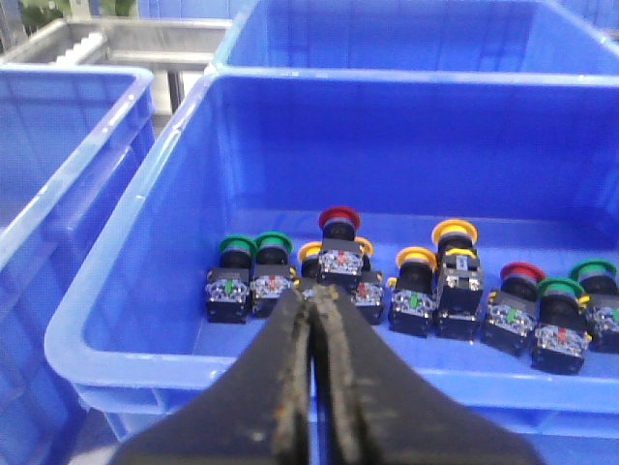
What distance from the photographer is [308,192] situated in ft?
1.65

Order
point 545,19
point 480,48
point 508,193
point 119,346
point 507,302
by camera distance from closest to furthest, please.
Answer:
point 119,346, point 507,302, point 508,193, point 545,19, point 480,48

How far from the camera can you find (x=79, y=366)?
0.637 feet

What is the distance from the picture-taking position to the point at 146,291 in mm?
287

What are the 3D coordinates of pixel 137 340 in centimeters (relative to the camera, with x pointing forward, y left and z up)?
(27.5, 9.8, -7.3)

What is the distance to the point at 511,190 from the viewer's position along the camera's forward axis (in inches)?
19.42

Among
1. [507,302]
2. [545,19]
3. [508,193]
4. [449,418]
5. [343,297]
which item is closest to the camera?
[449,418]

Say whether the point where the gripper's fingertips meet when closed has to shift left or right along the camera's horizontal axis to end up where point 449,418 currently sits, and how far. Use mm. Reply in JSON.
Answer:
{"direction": "right", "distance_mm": 18}

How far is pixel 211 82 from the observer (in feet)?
1.38

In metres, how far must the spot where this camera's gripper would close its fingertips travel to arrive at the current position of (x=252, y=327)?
0.30

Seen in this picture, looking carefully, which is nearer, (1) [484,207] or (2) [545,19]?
(1) [484,207]

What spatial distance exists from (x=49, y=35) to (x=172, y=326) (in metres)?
0.85

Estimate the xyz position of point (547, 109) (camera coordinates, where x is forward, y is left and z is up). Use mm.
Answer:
(437, -216, 94)

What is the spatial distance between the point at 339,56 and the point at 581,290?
18.49 inches

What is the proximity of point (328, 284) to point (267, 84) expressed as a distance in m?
0.19

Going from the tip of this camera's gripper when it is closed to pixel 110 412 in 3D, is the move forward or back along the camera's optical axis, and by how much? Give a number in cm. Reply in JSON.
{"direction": "forward", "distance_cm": 9.4}

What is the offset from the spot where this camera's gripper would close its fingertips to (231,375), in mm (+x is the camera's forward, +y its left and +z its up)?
(-42, 12, 8)

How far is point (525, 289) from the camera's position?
0.40m

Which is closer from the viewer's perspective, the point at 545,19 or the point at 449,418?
the point at 449,418

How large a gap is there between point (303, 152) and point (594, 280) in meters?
0.28

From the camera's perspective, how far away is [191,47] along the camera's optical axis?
99.4 centimetres

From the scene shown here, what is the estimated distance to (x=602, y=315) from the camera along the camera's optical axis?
0.38m

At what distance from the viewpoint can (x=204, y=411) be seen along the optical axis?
63 millimetres

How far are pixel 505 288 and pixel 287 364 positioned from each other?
37.8cm

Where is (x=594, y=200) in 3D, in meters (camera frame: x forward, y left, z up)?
(0.493, -0.291, 0.013)

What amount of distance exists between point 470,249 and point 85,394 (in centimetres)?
30.0

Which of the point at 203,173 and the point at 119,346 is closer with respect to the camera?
the point at 119,346
